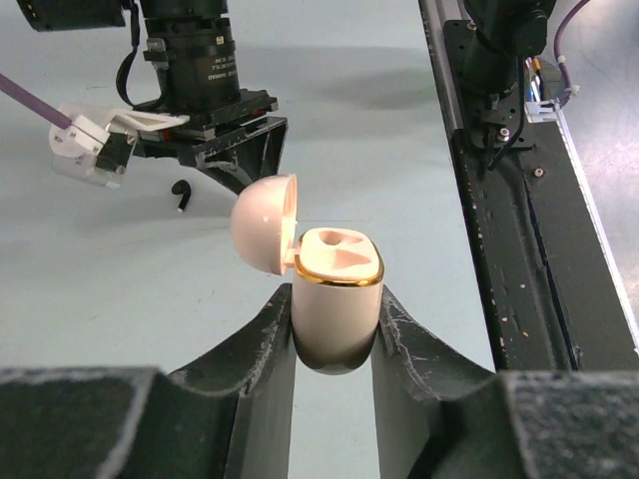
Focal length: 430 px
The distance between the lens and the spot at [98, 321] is 14.9 inches.
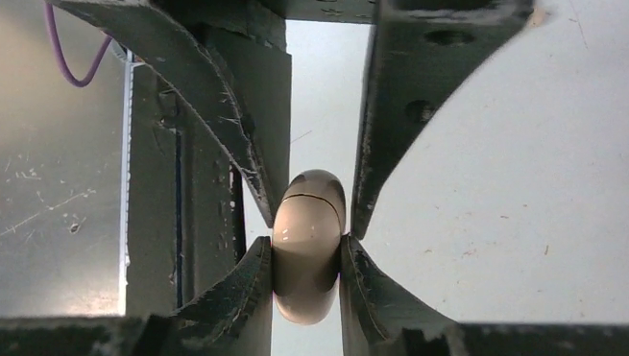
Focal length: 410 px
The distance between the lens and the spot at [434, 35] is 2.7 inches.
